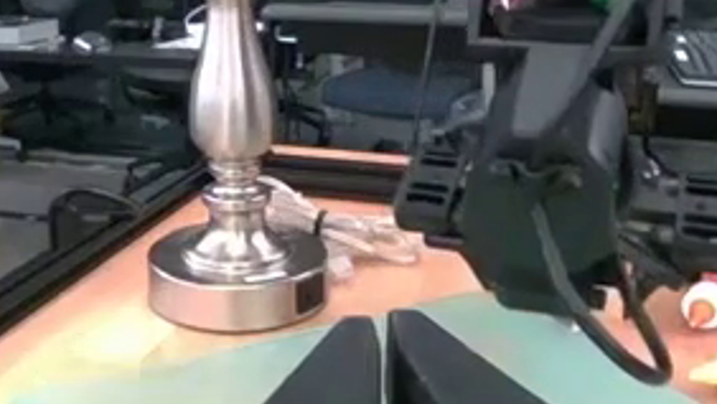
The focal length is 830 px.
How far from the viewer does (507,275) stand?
0.347m

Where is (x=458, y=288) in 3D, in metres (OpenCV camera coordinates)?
(0.070, 0.061, 0.589)

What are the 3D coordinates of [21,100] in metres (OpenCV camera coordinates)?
(-1.301, -0.392, 3.097)

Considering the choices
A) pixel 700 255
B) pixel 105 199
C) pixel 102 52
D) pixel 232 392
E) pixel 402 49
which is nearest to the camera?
pixel 232 392

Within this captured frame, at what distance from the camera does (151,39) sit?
2189 millimetres

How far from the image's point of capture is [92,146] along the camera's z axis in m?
3.093

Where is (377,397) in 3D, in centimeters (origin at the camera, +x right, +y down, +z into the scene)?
(0.2, 1.9, 7.9)

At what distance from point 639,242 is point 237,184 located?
25.4cm

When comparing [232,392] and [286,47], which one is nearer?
[232,392]

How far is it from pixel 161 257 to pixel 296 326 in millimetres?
106

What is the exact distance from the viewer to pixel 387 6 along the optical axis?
3.813ft

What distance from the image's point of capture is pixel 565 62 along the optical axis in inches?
12.74

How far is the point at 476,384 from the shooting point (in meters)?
0.082

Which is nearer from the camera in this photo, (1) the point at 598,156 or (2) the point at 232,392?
(1) the point at 598,156

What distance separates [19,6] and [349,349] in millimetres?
2538

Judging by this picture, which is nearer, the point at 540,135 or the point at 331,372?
the point at 331,372

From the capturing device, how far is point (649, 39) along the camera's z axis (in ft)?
1.087

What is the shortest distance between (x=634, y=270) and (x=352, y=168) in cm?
41.5

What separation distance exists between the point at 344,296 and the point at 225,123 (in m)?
0.146

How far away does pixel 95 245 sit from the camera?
0.606 m

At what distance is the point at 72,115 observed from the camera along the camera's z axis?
3073 mm

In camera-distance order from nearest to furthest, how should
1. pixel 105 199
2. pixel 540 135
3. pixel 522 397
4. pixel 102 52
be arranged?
pixel 522 397
pixel 540 135
pixel 105 199
pixel 102 52
